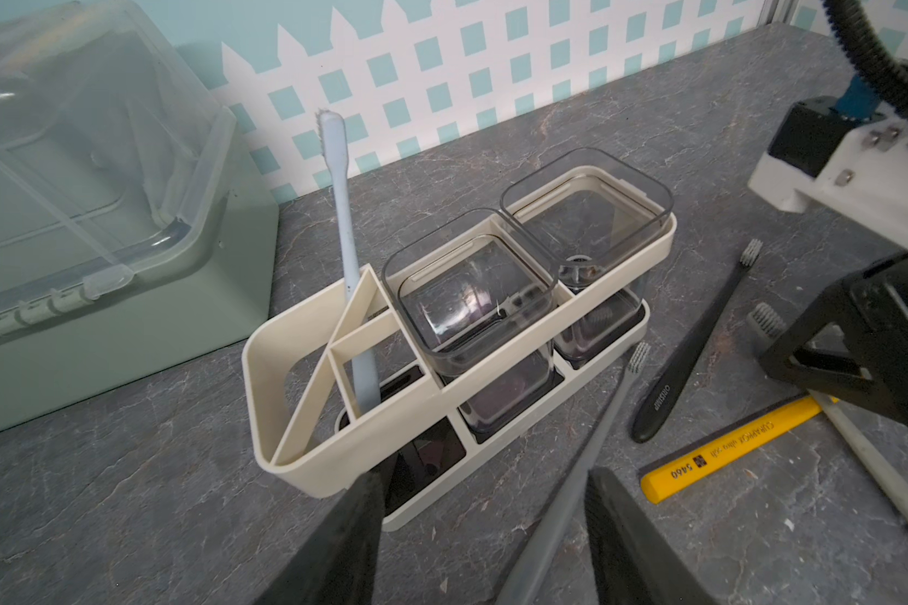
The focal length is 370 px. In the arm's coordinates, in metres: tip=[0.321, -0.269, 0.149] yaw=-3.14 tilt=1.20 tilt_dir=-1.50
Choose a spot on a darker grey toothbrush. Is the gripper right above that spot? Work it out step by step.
Darker grey toothbrush: pixel (553, 528)
Spot straight below the gripper: (526, 566)
Error right in the picture ≈ 0.017 m
Error up in the picture ≈ 0.016 m
Picture right, in the arm's axes = (cos(yaw), sin(yaw)) = (cos(-3.14), sin(-3.14)) = (-1.000, -0.002)
Picture up, in the arm's axes = (-sin(yaw), cos(yaw)) = (0.002, -1.000)
Move = error right × picture right + error up × picture up = 0.017 × (-1.000, -0.002) + 0.016 × (0.002, -1.000) = (-0.017, -0.016) m
New position = tip + move = (0.321, -0.269) + (-0.017, -0.016) = (0.304, -0.285) m
Length of the move = √((-0.017)² + (-0.016)²) = 0.023 m
Lined up (within 0.02 m)? 0.023 ≥ 0.02, so no
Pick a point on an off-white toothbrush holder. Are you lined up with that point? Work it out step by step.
Off-white toothbrush holder: pixel (463, 390)
Spot straight below the gripper: (526, 566)
Error right in the picture ≈ -0.016 m
Error up in the picture ≈ 0.052 m
Picture right, in the arm's axes = (cos(yaw), sin(yaw)) = (cos(-3.14), sin(-3.14)) = (-1.000, -0.002)
Picture up, in the arm's axes = (-sin(yaw), cos(yaw)) = (0.002, -1.000)
Move = error right × picture right + error up × picture up = -0.016 × (-1.000, -0.002) + 0.052 × (0.002, -1.000) = (0.016, -0.052) m
New position = tip + move = (0.321, -0.269) + (0.016, -0.052) = (0.337, -0.321) m
Length of the move = √(0.016² + (-0.052)²) = 0.054 m
Lined up (within 0.02 m)? 0.054 ≥ 0.02, so no
